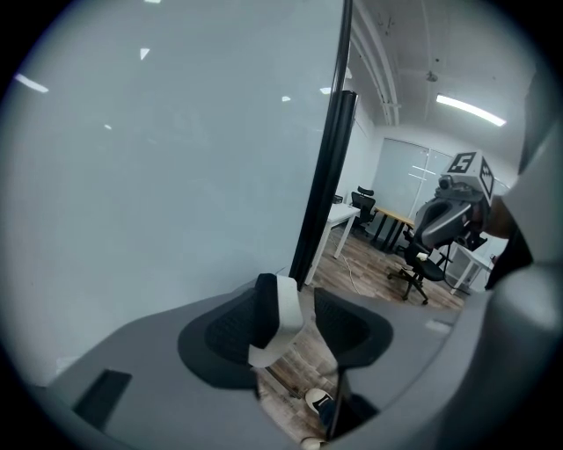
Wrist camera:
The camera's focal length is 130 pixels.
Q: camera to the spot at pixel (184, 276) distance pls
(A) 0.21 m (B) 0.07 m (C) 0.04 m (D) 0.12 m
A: (B)
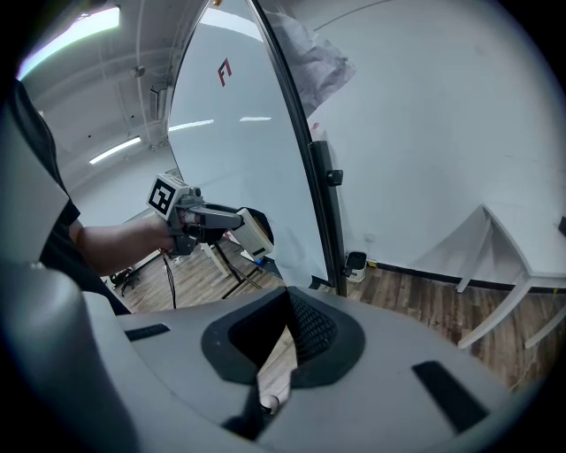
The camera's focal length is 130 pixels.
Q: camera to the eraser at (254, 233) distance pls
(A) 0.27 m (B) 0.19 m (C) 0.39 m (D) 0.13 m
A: (A)
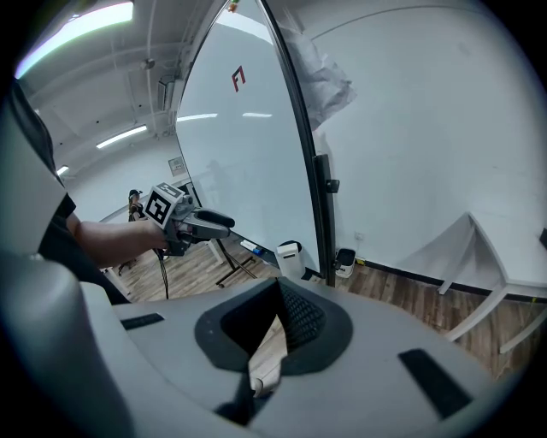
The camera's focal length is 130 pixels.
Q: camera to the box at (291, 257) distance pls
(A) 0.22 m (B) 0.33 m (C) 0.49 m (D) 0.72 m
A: (B)
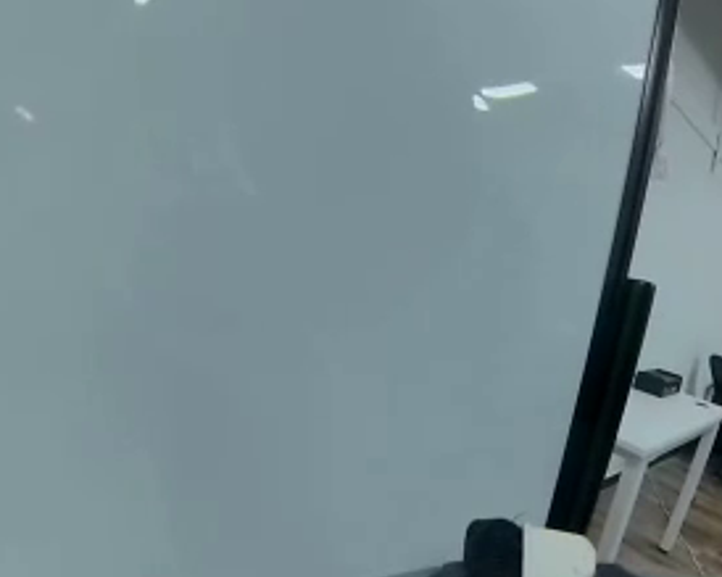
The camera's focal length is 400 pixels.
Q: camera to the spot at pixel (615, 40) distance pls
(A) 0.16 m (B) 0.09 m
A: (A)
